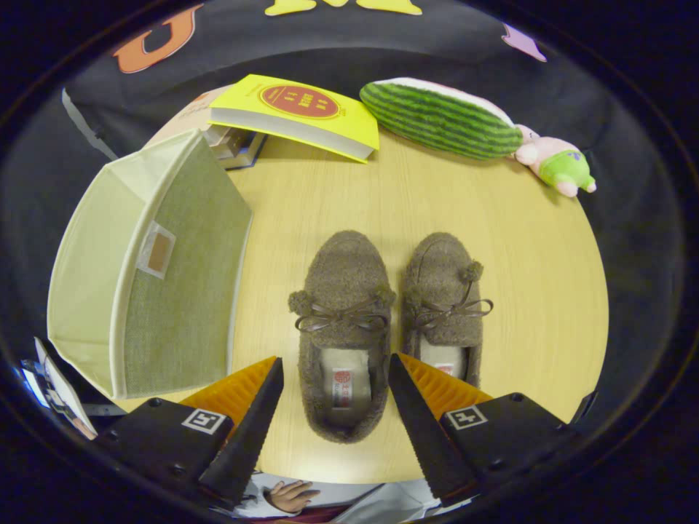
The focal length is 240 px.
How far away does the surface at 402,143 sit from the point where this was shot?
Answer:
387 mm
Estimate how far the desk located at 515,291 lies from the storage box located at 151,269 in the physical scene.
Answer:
401 mm
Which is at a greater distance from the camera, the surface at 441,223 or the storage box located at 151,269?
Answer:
The surface at 441,223
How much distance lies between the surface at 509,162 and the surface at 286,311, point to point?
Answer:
562 mm
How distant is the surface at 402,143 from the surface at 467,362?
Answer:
420 mm
